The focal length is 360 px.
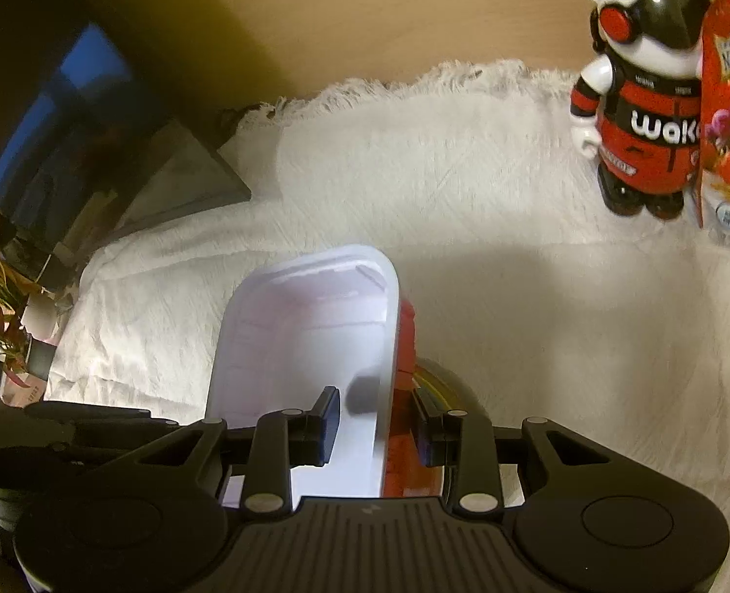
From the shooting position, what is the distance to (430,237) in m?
0.351

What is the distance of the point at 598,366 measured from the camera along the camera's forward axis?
9.53 inches

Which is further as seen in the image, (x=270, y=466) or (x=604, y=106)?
(x=604, y=106)

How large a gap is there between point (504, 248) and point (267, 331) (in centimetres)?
22.3

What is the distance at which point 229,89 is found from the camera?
391 mm

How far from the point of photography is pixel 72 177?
0.388 m

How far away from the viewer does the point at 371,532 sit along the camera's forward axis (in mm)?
49

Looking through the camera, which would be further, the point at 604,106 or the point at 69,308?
the point at 69,308

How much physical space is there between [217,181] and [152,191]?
11.6cm

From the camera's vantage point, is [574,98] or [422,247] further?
[422,247]

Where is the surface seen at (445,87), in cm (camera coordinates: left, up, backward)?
(-8.0, 21.2, -32.1)

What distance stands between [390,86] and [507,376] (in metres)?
0.314

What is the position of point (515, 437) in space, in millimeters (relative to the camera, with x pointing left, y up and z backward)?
(-39, -37, -85)

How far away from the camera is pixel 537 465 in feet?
0.230

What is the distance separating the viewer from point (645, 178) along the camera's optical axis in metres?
0.215

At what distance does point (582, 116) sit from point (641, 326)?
172mm

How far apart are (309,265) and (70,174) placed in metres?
0.485

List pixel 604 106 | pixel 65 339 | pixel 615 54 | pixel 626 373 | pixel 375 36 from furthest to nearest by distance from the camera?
pixel 65 339 → pixel 375 36 → pixel 626 373 → pixel 604 106 → pixel 615 54

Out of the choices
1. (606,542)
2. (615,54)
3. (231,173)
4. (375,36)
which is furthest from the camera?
(231,173)

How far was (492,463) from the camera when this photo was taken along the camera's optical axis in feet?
0.223

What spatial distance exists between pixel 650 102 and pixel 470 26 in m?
0.183

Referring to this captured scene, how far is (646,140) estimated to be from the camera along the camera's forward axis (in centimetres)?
18.5

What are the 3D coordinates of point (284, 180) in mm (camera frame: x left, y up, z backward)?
(94, 135, -403)
